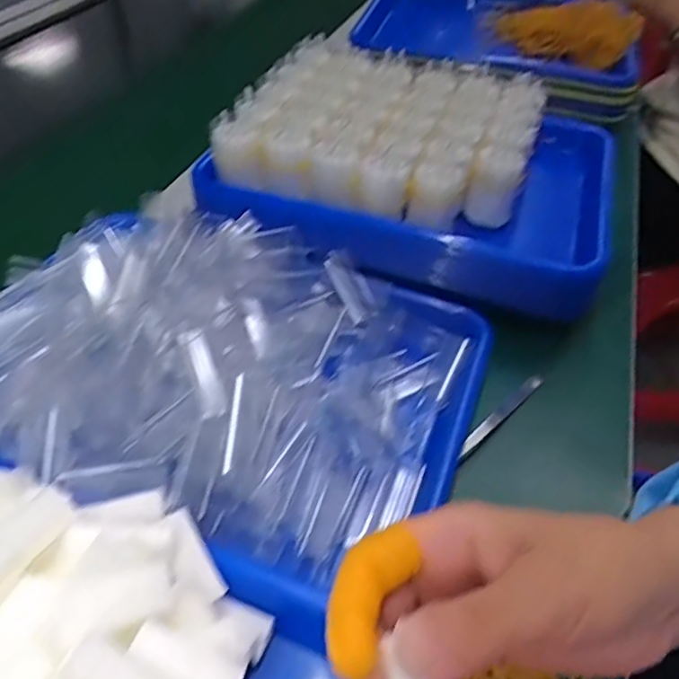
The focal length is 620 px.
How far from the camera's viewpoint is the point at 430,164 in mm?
468

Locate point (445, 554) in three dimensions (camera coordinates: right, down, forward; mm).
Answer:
(39, 80, 229)

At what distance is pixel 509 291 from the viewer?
47.2 centimetres

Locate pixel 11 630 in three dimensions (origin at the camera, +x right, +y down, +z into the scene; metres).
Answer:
(-0.128, 0.113, 0.240)

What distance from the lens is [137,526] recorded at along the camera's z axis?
28.3 cm

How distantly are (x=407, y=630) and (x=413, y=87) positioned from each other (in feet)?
1.68

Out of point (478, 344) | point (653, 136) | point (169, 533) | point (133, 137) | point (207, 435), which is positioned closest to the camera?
point (169, 533)

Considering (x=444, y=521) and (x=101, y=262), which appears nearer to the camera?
(x=444, y=521)

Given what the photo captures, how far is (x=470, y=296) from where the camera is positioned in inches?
19.20

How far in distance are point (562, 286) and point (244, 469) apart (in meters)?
0.27

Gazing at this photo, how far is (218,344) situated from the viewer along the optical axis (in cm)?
36.6

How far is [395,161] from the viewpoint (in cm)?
47.1

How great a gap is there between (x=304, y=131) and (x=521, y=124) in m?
0.19

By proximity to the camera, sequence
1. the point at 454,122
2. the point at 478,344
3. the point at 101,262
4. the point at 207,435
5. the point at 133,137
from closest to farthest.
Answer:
the point at 207,435 < the point at 101,262 < the point at 478,344 < the point at 454,122 < the point at 133,137

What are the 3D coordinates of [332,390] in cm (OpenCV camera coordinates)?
(-0.4, 3.3, 40.2)

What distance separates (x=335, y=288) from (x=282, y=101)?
0.635ft

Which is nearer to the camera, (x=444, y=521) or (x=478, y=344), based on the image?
(x=444, y=521)

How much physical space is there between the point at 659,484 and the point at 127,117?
5.002 feet

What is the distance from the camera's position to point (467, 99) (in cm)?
57.2

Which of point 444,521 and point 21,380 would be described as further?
point 21,380

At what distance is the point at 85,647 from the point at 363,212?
0.36 metres

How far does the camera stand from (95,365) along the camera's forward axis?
37.0 centimetres

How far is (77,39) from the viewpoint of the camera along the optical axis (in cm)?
198.1
